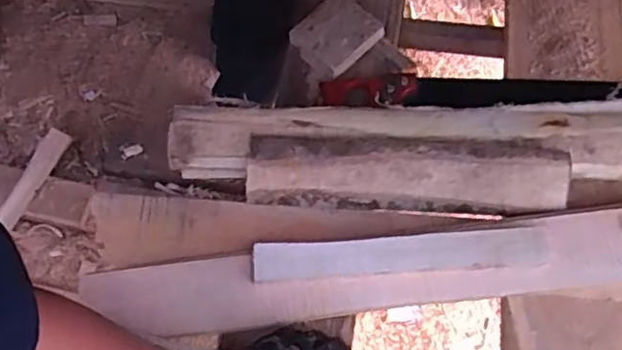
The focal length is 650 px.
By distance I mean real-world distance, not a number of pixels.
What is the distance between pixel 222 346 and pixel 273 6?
69.5cm

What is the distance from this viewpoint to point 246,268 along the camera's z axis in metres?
0.740

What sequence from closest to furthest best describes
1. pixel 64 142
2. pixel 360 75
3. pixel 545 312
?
pixel 545 312, pixel 360 75, pixel 64 142

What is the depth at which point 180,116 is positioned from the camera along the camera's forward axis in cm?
80.6

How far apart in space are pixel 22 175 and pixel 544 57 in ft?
3.536

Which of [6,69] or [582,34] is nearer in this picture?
[582,34]

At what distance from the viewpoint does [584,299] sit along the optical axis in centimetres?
76.1

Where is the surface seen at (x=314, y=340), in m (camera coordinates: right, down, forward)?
(0.003, 0.164, 0.639)

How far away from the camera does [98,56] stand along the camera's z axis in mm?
1643

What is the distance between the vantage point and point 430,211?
79.6 centimetres

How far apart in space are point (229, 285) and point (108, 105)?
98.6cm

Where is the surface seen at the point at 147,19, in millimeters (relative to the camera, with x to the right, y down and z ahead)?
(-415, -393, 1640)

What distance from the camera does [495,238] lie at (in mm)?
745

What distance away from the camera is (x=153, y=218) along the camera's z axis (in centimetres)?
79.7

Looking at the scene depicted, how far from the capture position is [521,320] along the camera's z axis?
75.9cm

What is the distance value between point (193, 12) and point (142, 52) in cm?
16.4

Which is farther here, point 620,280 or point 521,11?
point 521,11

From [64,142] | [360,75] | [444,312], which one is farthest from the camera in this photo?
[444,312]

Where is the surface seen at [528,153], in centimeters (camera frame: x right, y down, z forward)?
(26.3, -2.6, 78.1)

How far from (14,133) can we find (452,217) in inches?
44.92

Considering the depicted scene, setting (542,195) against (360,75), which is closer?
(542,195)

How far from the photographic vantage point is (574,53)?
90.0cm

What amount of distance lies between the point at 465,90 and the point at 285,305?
1.238 ft
